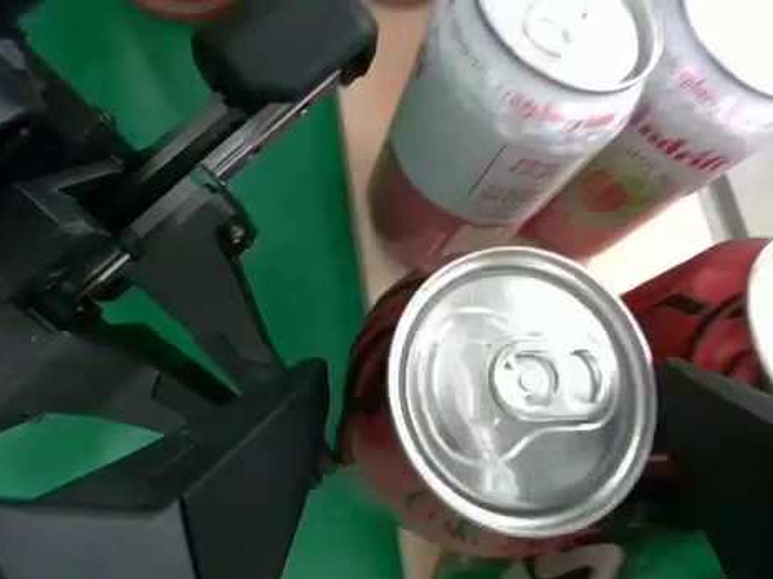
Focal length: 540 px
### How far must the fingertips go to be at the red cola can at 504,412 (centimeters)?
2.2 centimeters

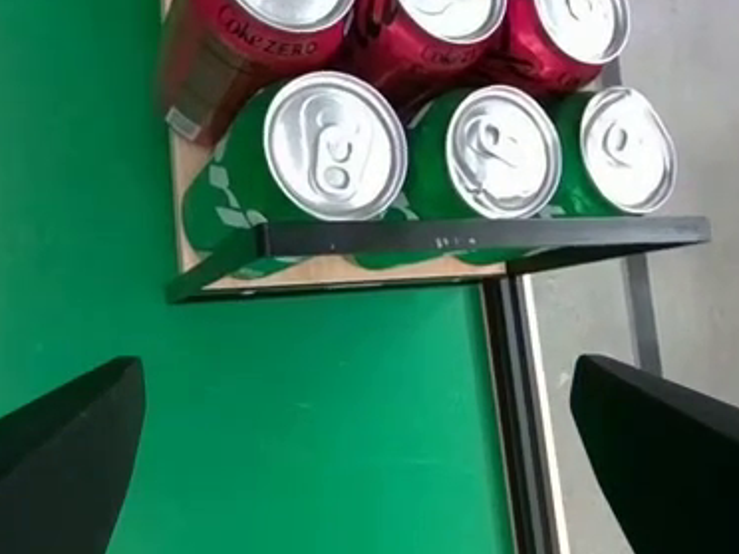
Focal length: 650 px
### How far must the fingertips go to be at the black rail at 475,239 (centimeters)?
13.1 centimeters

